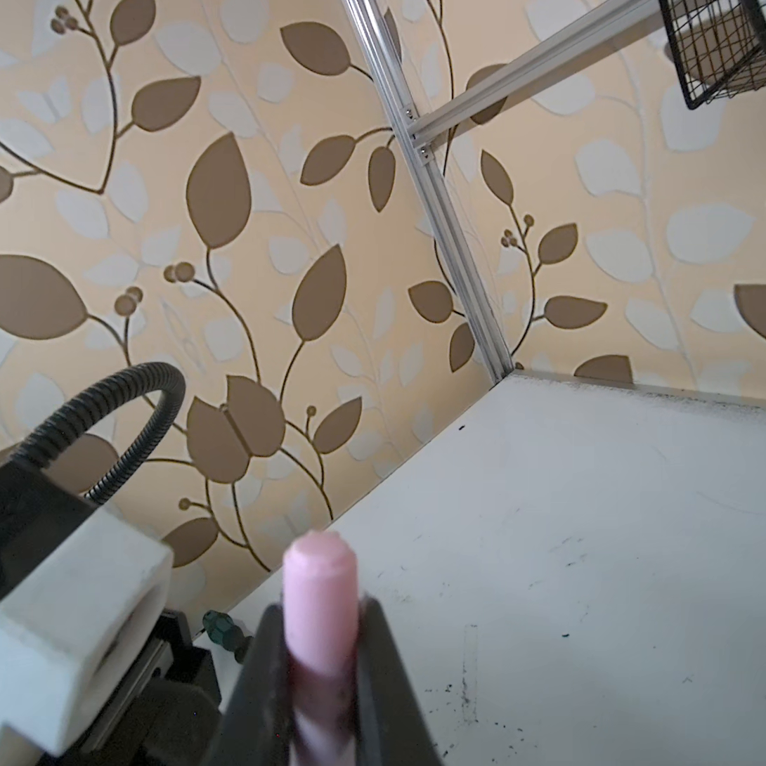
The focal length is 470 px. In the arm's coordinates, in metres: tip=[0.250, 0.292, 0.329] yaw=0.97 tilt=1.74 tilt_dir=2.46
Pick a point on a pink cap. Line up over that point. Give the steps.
Pink cap: at (322, 587)
Spot straight below the gripper: (314, 630)
Error right in the image ≈ 0.010 m
Error up in the image ≈ -0.011 m (measured parallel to the ground, though from here the point appears above the landing spot)
Image right, in the arm's axes = (cos(yaw), sin(yaw)) = (cos(0.97), sin(0.97)) = (0.565, 0.825)
Image up, in the arm's axes = (-sin(yaw), cos(yaw)) = (-0.825, 0.565)
Move = error right × image right + error up × image up = 0.010 × (0.565, 0.825) + (-0.011) × (-0.825, 0.565) = (0.015, 0.002) m
New position = tip + move = (0.250, 0.292) + (0.015, 0.002) = (0.265, 0.294) m
Distance to move = √(0.015² + 0.002²) = 0.015 m
Lined up before the move (within 0.02 m)? 0.015 < 0.02, so yes
